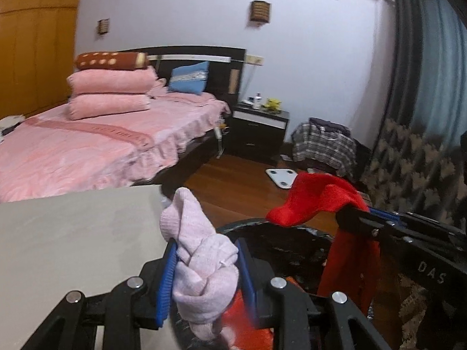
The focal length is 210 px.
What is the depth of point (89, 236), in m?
0.346
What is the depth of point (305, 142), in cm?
165.7
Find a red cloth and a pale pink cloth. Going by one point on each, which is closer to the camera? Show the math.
Red cloth: pixel (352, 268), depth ≈ 12.6 cm
Pale pink cloth: pixel (205, 278), depth ≈ 8.9 cm
Comparison: 8.9 < 12.6
Closer: pale pink cloth
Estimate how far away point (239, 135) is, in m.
1.786
